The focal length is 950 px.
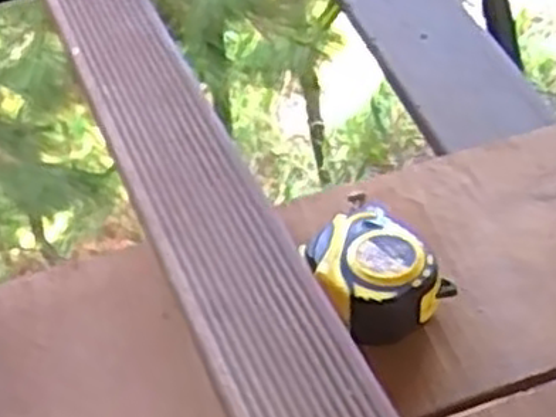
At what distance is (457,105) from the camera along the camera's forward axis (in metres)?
0.726

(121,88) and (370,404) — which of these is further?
(121,88)

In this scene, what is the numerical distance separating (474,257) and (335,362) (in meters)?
0.184

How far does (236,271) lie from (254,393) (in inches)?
3.07

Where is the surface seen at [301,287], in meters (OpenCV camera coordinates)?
(0.012, 0.040, 0.475)

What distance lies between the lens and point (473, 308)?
553 mm

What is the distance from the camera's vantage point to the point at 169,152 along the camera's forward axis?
0.565 m

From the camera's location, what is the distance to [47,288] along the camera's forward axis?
0.605m

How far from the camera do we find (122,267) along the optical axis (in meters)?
0.603

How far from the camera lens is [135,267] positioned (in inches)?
23.60

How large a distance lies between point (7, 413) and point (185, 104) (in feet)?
0.686

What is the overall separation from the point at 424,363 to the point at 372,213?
0.093 metres

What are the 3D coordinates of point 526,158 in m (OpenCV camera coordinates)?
(0.173, -0.035, 0.651)

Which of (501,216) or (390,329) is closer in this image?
(390,329)

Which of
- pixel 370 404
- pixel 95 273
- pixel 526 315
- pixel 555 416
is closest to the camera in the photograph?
pixel 370 404

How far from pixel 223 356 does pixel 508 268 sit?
0.211 meters

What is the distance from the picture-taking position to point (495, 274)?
22.50 inches

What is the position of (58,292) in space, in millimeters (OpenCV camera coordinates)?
(-134, 53, 600)

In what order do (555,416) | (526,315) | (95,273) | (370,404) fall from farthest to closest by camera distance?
1. (95,273)
2. (526,315)
3. (555,416)
4. (370,404)

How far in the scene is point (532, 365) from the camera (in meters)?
0.520

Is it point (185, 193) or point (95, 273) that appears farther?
point (95, 273)

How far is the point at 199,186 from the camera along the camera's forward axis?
21.19 inches

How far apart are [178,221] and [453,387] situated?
176 millimetres
